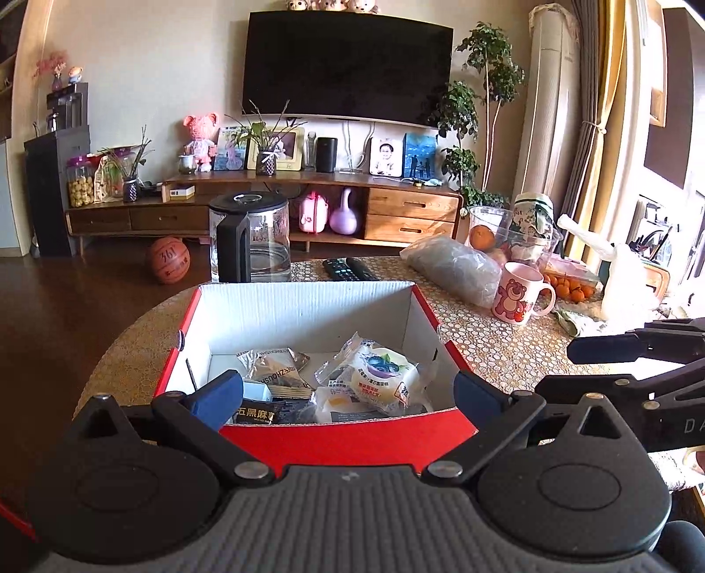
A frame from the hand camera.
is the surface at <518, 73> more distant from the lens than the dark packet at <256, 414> Yes
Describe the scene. A two-jawed black gripper is over an open box of packaged snacks on a round table in a living room. A glass jug, remote controls, a mug and fruit are also on the table. Behind it are a wooden TV cabinet, a wall-mounted television and a leafy plant.
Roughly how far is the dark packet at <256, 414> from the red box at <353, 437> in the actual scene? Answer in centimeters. Roughly 10.3 centimeters
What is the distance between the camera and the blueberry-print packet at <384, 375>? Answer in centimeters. Roughly 29.9 centimeters
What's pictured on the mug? A cartoon bear
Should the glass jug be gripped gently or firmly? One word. Gently
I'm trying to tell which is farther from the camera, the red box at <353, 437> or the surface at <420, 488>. The red box at <353, 437>
